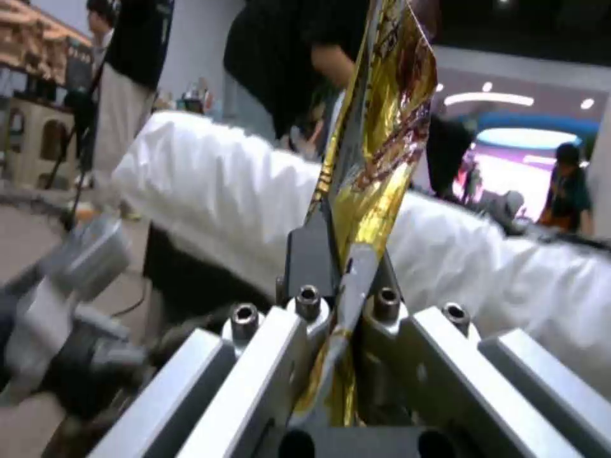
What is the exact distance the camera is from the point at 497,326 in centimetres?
42.5

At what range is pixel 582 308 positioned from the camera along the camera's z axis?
0.40m

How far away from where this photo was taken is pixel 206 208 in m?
0.66

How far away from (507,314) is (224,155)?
55.9cm

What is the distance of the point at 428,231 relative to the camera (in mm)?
502

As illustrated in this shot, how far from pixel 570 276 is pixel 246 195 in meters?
0.53

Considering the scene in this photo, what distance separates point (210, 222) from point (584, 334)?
618 millimetres

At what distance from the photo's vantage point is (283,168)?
0.62 m

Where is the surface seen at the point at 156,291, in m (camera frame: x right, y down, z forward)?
(-0.416, 0.125, 0.867)

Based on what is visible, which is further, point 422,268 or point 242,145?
point 242,145

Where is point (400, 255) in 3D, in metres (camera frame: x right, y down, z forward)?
(0.155, 0.029, 0.506)

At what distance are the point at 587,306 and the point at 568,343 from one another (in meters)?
0.05

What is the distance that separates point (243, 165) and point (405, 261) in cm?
35.7

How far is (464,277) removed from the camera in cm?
46.0

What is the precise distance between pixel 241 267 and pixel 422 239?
0.34m

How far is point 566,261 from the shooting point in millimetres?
437

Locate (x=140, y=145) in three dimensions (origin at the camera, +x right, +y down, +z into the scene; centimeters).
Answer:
(-43.6, -17.2, 81.4)

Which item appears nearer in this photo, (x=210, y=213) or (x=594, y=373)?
(x=594, y=373)

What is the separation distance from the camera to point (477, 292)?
44.6 centimetres

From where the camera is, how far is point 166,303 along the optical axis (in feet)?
2.84
